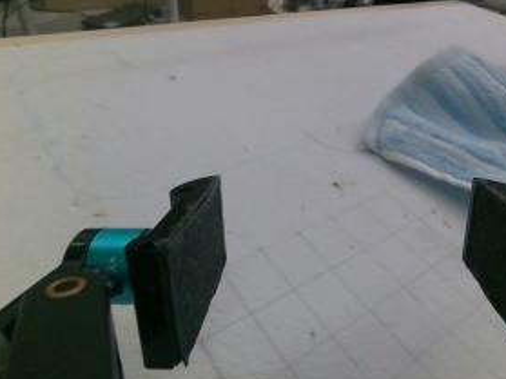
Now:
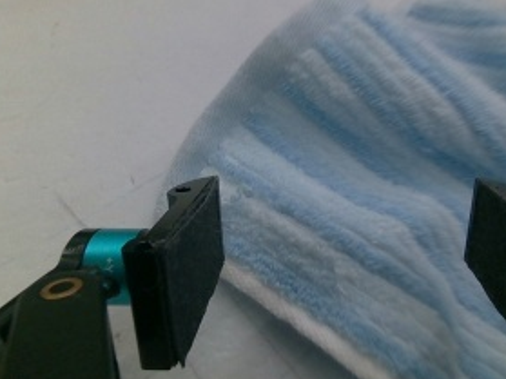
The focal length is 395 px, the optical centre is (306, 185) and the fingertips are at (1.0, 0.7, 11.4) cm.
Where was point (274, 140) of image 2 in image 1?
[421, 113]
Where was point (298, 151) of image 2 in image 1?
[433, 119]
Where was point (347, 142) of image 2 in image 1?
[459, 118]
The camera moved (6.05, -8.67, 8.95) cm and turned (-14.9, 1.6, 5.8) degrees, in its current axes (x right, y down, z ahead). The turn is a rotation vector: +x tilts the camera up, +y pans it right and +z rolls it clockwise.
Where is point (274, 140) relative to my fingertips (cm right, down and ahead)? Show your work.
Match in image 1: (421, 113)
Lens distortion: small
Corrected for the turn = (421, 113) rotated by (14.9, -1.6, -5.8) degrees = (405, -12)
Shift in y = -12 - 140 = -152 px
Pixels from centre = -12 - 185 = -197 px
Depth = (focal length × move down - pixels from centre × move ahead) / shift = (395 × (-8.67) - (-197) × 8.95) / (-152) = (-3424.65 - (-1763.15)) / (-152) = -1661.5 / (-152) = 10.9 cm
Right of the camera = (x - centre x) × depth / focal length = (274 - 306) × 10.9 / 395 = -0.9 cm
Down from the camera = (y - centre y) × depth / focal length = (140 - 185) × 10.9 / 395 = -1.2 cm
Offset = (right, down, depth) - fingertips = (-0.9, -1.2, 10.9) - (1.0, 0.7, 11.4) = (-1.9, -1.9, -0.5) cm
Is that point where the fingertips would close? no
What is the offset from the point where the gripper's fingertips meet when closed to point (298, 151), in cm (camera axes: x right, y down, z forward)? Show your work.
Match in image 1: (433, 119)
Lens distortion: small
Corrected for the turn = (433, 119) rotated by (14.9, -1.6, -5.8) degrees = (418, -6)
Shift in y = -6 - 151 = -157 px
Pixels from centre = -6 - 185 = -191 px
Depth = (focal length × move down - pixels from centre × move ahead) / shift = (395 × (-8.67) - (-191) × 8.95) / (-157) = (-3424.65 - (-1709.45)) / (-157) = -1715.2 / (-157) = 10.9 cm
Right of the camera = (x - centre x) × depth / focal length = (298 - 306) × 10.9 / 395 = -0.2 cm
Down from the camera = (y - centre y) × depth / focal length = (151 - 185) × 10.9 / 395 = -0.9 cm
Offset = (right, down, depth) - fingertips = (-0.2, -0.9, 10.9) - (1.0, 0.7, 11.4) = (-1.2, -1.6, -0.5) cm
Is that point where the fingertips would close? maybe
